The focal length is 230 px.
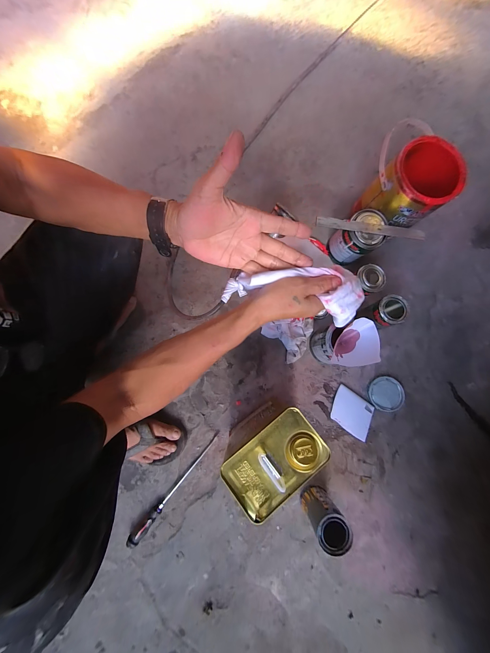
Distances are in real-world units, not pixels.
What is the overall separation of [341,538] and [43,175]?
76.4cm

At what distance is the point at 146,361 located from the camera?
1.087ft

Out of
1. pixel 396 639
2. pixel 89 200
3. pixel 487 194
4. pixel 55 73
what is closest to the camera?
pixel 89 200

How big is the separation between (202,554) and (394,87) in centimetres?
153.5

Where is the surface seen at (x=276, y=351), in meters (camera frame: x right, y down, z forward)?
(0.088, 0.071, 0.660)

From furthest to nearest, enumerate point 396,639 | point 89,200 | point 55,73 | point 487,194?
point 55,73
point 487,194
point 396,639
point 89,200

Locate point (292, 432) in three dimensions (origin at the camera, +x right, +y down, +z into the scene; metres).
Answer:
(0.080, 0.179, 0.394)

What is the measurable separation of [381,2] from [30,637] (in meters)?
1.84

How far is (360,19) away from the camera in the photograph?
2.942 ft

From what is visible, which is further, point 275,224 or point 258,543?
point 258,543

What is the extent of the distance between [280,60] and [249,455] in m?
1.30

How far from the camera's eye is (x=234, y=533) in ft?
1.88

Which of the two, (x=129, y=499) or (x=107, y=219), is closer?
(x=107, y=219)

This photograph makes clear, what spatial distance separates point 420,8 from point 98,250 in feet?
5.11

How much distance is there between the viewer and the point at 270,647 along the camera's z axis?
1.749 ft

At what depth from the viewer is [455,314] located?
2.191 feet

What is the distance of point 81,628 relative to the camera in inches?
20.53

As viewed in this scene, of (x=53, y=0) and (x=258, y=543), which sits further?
(x=53, y=0)

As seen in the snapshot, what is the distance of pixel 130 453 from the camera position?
0.56m

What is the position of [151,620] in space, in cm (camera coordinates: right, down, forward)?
(-21.7, 68.2, 54.3)

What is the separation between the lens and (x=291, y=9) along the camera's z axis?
3.123ft

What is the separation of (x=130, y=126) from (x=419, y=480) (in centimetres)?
143.5

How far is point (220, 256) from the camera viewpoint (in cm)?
31.8
